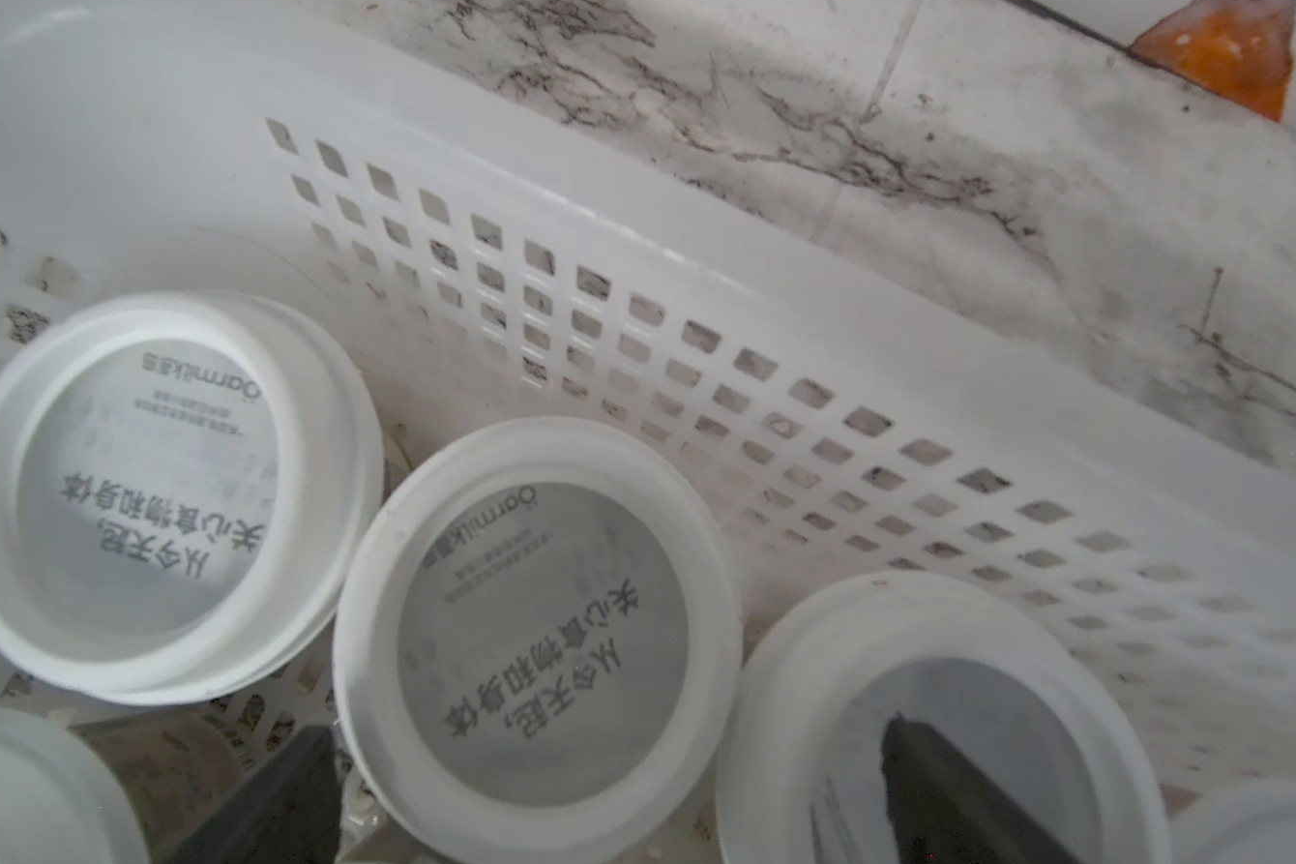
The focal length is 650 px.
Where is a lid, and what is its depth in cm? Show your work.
Pixel: (563, 546)
Edge pixels: (349, 578), (726, 713)
Apparent size = √((726 − 349)² + (713 − 578)²) = 400 px
Real size ≈ 6.2 cm
Depth = focal length × real size / apparent size = 650 × 6.2 / 400 = 10.1 cm
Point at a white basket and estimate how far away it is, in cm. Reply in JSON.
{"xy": [124, 131], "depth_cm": 10.9}
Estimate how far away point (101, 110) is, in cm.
10.6
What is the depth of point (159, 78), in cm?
10.4
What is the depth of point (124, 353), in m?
0.109
